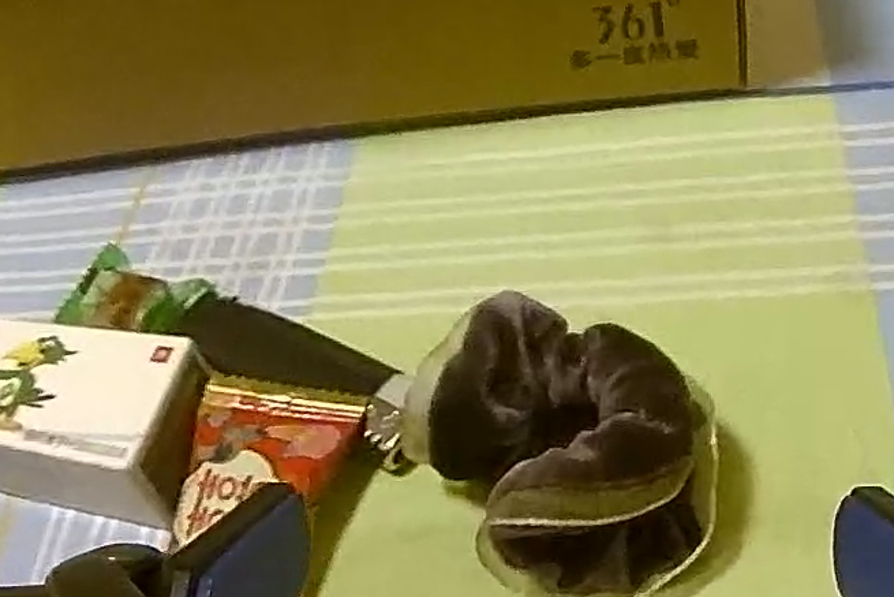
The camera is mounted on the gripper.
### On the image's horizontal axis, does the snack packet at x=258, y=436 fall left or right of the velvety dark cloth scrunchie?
left

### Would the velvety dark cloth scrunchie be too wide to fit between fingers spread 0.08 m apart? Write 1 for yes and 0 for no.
0

